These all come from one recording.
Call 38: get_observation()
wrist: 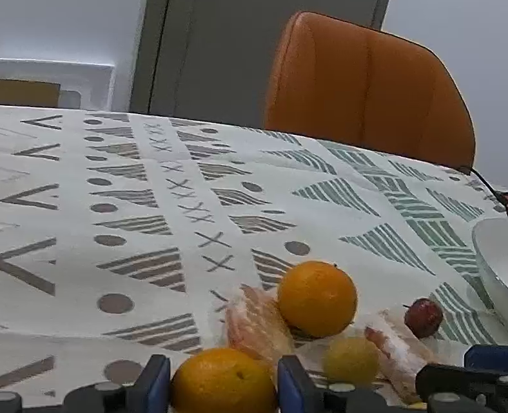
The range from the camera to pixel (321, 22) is 80 centimeters.
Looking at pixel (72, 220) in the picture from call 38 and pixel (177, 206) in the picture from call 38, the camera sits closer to pixel (72, 220) in the picture from call 38.
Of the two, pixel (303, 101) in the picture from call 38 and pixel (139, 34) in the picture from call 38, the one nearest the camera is pixel (303, 101) in the picture from call 38.
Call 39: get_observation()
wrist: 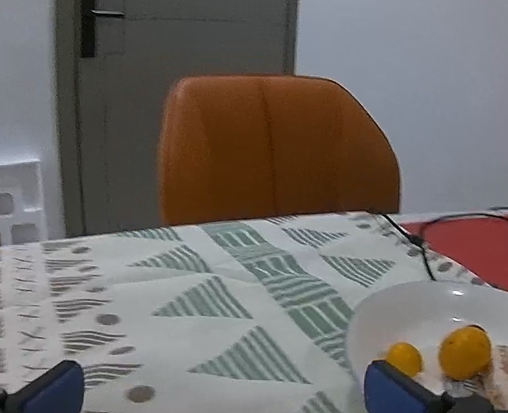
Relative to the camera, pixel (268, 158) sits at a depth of 85 centimeters.
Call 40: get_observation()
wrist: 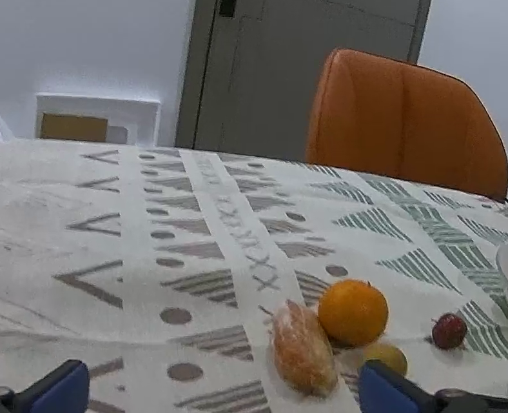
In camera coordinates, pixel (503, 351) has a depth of 29 centimeters.
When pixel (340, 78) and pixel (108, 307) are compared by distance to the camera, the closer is pixel (108, 307).
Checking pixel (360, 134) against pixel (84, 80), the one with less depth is pixel (360, 134).
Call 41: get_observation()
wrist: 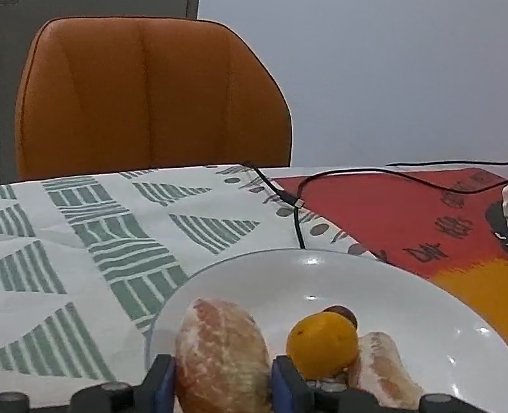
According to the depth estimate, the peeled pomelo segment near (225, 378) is 13 centimeters from the camera.
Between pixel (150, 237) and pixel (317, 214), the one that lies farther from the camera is pixel (317, 214).
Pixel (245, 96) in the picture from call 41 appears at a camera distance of 81 centimeters.
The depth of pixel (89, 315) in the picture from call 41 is 27 centimeters.
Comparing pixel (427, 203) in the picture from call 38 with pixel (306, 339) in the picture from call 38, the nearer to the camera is pixel (306, 339) in the picture from call 38.
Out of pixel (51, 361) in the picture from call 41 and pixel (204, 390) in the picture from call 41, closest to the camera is pixel (204, 390) in the picture from call 41.
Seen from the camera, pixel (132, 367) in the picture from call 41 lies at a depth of 24 centimeters.
